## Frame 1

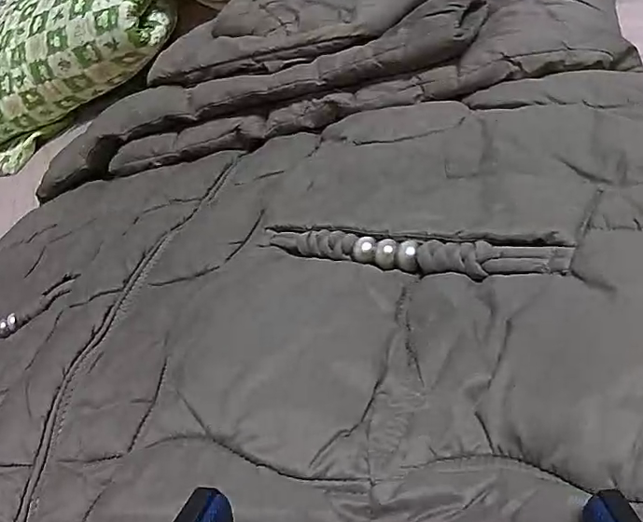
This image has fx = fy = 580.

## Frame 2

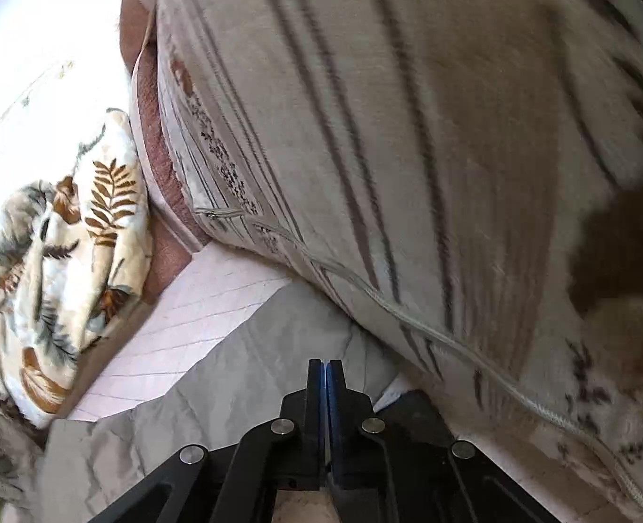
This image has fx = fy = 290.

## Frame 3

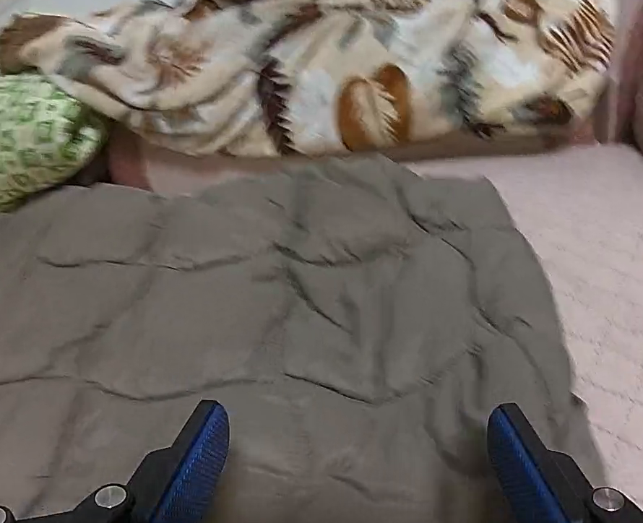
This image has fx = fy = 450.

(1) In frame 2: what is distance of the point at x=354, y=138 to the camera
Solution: Somewhere near 7.9 cm.
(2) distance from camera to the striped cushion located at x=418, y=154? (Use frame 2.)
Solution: The camera is 6.4 cm from the striped cushion located at x=418, y=154.
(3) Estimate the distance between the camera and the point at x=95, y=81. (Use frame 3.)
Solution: Somewhere near 58.7 cm.
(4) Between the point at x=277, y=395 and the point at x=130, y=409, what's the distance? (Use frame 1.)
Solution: Straight line: 6.0 cm.
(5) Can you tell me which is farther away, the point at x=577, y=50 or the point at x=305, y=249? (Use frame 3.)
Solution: The point at x=577, y=50, I'd say.
